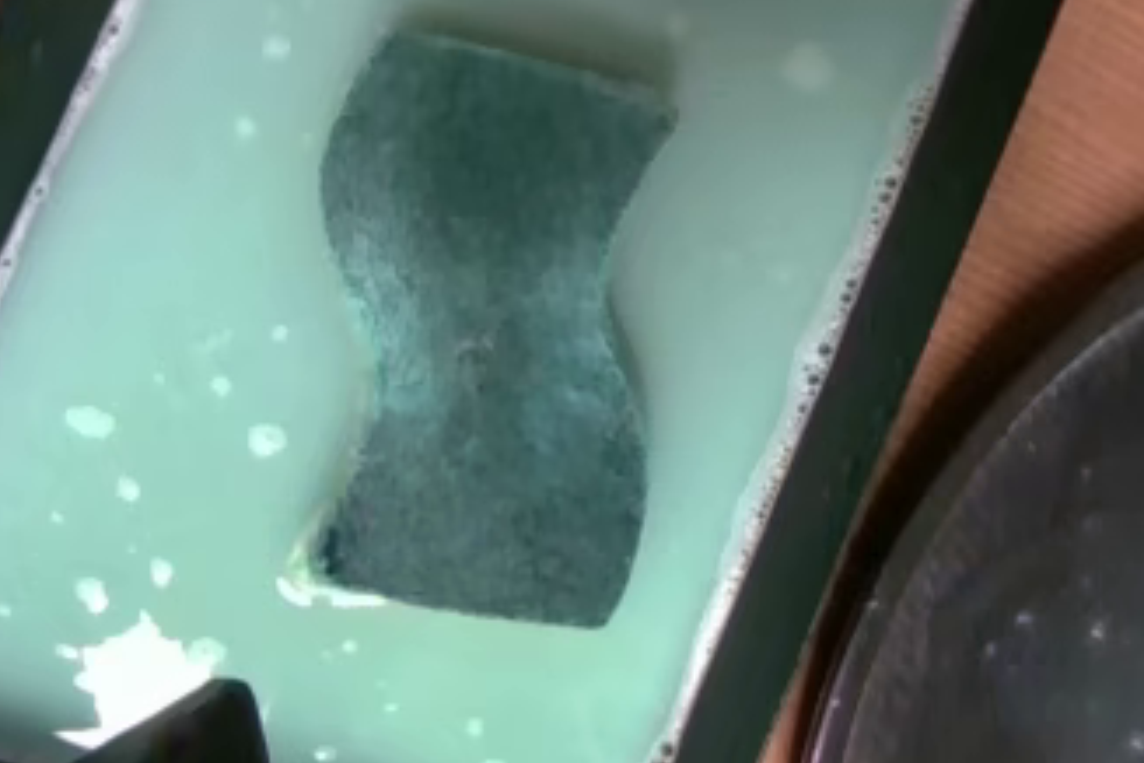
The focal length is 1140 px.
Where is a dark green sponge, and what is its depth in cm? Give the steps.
Position in the image: (495, 145)
Edge pixels: (462, 610), (503, 55)
Size in the image = √((503 - 462)² + (610 - 55)²) = 557 px
True size ≈ 11.1 cm
Depth = focal length × true size / size in the image = 1140 × 11.1 / 557 = 22.7 cm
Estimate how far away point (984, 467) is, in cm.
27.7
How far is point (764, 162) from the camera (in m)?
0.267
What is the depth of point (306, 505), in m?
0.246
